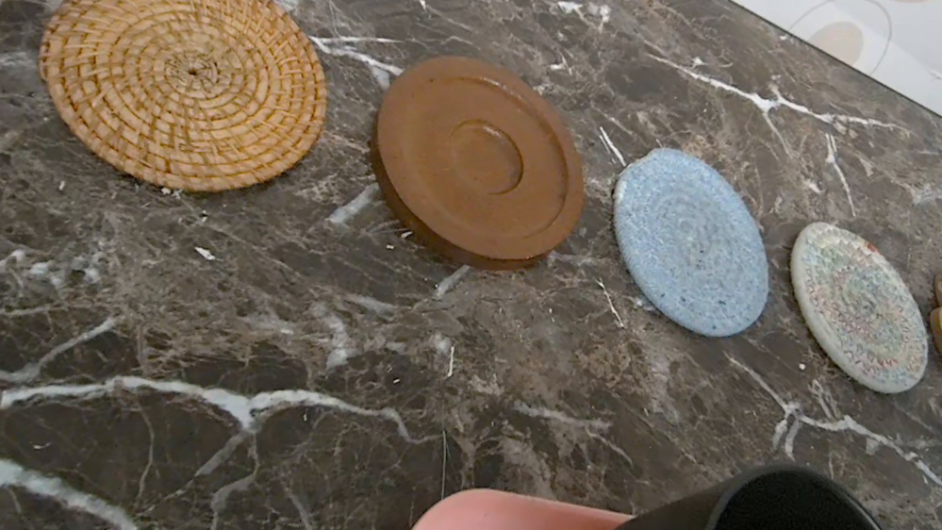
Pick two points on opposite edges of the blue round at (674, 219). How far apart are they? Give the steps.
Real size ≈ 10.4 cm
Edge pixels: (638, 160), (743, 329)
Apparent size = √((743 - 638)² + (329 - 160)²) = 199 px
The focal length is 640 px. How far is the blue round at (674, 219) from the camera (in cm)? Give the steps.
Distance = focal length · real size / apparent size = 640 · 10.4 / 199 = 33.4 cm
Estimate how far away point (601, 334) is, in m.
0.31
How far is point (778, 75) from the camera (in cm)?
48.9
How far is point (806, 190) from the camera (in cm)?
43.7
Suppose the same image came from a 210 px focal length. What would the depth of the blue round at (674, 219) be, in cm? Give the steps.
Distance = focal length · real size / apparent size = 210 · 10.4 / 199 = 11.0 cm
